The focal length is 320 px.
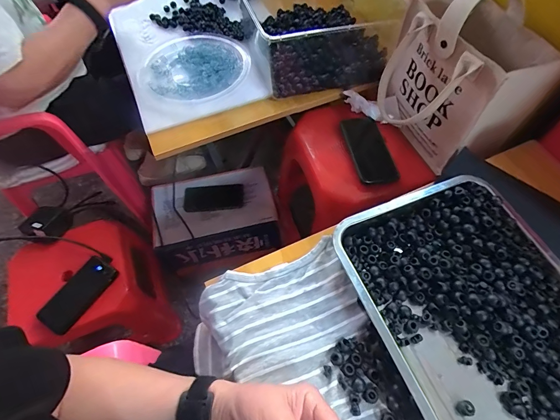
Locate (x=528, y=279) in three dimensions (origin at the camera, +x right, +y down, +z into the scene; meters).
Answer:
(0.310, 0.087, 0.391)

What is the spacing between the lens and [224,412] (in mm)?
325

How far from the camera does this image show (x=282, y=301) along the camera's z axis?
413mm

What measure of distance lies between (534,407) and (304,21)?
73.2cm

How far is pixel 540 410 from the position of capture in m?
0.339

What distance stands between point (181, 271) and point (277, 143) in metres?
0.472

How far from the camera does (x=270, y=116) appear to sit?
0.649 m

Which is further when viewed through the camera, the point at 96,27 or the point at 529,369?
the point at 96,27

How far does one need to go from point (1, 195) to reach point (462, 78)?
1364 mm

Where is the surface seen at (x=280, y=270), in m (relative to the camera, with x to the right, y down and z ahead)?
(0.001, 0.082, 0.432)

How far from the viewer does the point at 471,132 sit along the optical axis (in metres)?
0.506

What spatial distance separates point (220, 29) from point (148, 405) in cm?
75.0

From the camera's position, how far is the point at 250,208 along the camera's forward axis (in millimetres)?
880

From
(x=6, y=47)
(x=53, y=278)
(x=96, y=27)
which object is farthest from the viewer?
(x=53, y=278)

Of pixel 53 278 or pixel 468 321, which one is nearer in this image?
pixel 468 321

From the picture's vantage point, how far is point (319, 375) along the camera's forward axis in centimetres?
36.9

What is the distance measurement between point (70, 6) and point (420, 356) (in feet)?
2.535

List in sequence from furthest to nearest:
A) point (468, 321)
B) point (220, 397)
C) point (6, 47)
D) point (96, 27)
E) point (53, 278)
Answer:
point (53, 278) → point (96, 27) → point (6, 47) → point (468, 321) → point (220, 397)

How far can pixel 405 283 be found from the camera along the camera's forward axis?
40.4 centimetres

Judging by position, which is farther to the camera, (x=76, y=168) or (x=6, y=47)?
(x=76, y=168)

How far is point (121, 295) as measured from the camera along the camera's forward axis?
699 millimetres

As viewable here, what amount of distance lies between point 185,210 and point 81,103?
335 millimetres

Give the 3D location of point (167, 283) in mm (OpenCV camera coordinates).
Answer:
(-318, 208, 919)
